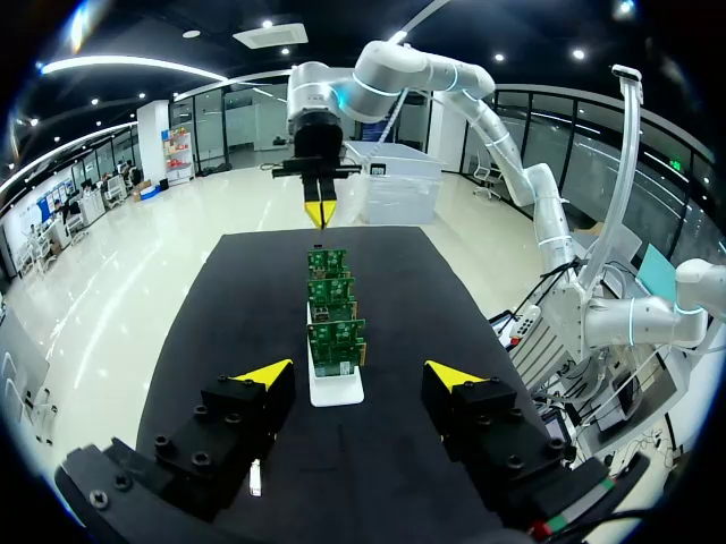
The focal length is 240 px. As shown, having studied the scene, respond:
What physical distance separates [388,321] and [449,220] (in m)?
2.993

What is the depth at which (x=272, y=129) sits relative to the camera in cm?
445.8

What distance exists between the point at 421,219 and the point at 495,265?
3.320 feet

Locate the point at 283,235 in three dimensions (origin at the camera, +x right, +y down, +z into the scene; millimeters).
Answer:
(-264, -131, 728)

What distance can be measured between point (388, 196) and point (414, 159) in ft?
1.658

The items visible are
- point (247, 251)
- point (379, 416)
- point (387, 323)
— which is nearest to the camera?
point (379, 416)

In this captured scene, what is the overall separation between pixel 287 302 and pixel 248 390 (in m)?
0.438

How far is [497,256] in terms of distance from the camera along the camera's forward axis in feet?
7.935

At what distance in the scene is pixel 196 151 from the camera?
419.4cm

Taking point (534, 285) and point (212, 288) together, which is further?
point (534, 285)

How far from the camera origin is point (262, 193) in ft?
11.387

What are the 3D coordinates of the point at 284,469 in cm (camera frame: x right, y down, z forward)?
(-10.8, 25.7, 22.5)

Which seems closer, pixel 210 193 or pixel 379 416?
pixel 379 416

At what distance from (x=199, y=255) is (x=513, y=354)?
2621 mm

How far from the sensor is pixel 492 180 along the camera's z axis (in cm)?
419.6

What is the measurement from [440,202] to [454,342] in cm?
368.7

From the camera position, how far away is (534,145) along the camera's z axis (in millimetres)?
3136

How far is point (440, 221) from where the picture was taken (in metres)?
3.028

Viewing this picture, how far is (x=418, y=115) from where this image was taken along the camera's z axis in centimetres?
451.7

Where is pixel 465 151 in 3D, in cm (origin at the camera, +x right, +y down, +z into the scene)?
(239.4, -298.1, 477.7)

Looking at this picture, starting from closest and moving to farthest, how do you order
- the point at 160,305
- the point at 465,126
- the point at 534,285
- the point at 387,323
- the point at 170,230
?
the point at 387,323
the point at 160,305
the point at 534,285
the point at 170,230
the point at 465,126

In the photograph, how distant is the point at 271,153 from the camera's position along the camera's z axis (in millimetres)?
4774
